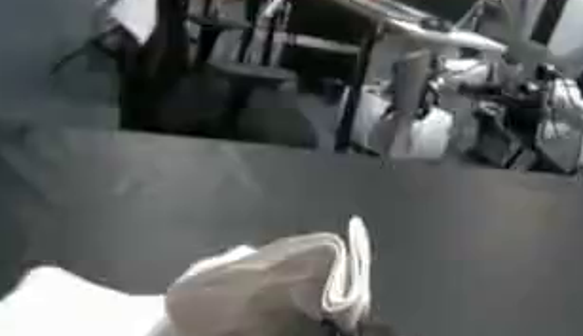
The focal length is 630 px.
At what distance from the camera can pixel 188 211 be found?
1.483 ft

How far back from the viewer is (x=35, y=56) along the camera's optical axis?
3476mm

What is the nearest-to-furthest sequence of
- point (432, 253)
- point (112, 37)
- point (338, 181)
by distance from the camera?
point (432, 253) → point (338, 181) → point (112, 37)

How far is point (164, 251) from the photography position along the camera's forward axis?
1.309 feet

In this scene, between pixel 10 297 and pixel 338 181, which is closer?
pixel 10 297

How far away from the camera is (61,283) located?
0.338 metres

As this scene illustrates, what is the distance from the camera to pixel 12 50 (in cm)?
349.2

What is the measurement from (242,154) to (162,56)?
3.746 ft

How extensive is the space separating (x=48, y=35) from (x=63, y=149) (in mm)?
3731

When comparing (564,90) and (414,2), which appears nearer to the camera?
(564,90)

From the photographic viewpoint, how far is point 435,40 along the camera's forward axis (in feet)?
5.350

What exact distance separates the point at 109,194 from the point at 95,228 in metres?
0.050

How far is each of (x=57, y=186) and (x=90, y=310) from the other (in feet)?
0.485

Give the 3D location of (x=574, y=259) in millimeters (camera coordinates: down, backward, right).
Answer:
(76, -507, 234)

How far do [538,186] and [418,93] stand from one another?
123.3cm

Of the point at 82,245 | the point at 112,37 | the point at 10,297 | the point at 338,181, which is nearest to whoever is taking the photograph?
the point at 10,297

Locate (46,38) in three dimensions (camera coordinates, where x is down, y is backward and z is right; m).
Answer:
(-0.771, -3.819, -1.463)

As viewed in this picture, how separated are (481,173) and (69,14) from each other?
4.315 meters

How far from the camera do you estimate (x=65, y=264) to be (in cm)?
36.6

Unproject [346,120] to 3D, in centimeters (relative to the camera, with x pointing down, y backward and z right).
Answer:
(-19.9, -265.6, 23.5)

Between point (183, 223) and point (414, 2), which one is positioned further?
point (414, 2)

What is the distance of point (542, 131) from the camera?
204.0cm

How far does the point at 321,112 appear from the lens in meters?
3.292
